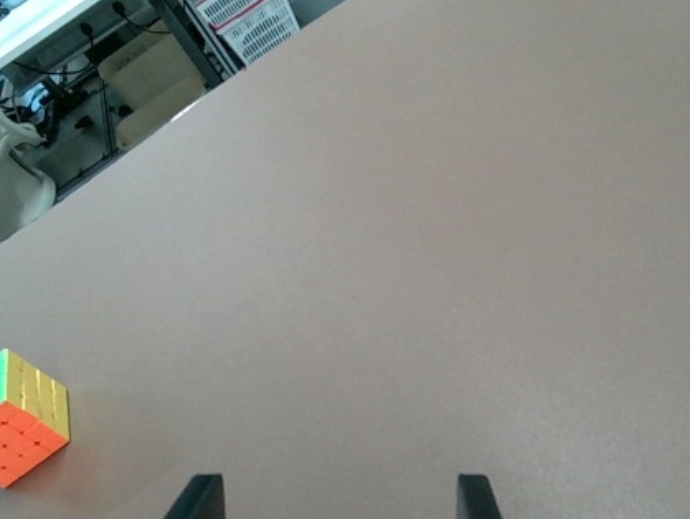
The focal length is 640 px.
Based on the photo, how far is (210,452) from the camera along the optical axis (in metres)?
0.40

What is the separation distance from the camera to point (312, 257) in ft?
1.55

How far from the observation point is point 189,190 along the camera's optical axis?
2.090 ft

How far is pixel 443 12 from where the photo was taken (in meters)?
0.63

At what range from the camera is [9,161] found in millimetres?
1659

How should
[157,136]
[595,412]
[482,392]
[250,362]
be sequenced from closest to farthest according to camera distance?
[595,412] < [482,392] < [250,362] < [157,136]

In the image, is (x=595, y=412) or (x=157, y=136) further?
(x=157, y=136)

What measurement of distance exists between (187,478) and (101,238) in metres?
0.34

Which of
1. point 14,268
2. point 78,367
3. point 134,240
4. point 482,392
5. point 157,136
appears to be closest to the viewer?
point 482,392

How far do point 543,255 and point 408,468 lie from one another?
146 mm

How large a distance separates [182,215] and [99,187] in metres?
0.19

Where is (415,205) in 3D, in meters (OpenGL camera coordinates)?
(0.050, 0.038, -0.457)

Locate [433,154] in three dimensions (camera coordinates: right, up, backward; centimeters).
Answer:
(6.7, 7.9, -48.6)

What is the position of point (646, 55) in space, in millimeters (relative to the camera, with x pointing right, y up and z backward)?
(212, 143, -443)

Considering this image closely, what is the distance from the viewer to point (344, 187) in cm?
51.5

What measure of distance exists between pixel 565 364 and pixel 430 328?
86 mm

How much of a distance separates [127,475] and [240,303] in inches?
5.50

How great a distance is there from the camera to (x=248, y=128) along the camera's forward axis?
66.7 centimetres

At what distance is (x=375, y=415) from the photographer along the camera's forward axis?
353 mm

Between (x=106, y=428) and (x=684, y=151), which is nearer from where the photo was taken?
(x=684, y=151)

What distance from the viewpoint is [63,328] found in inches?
22.75

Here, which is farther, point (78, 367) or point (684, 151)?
point (78, 367)

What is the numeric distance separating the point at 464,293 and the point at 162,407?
8.78 inches
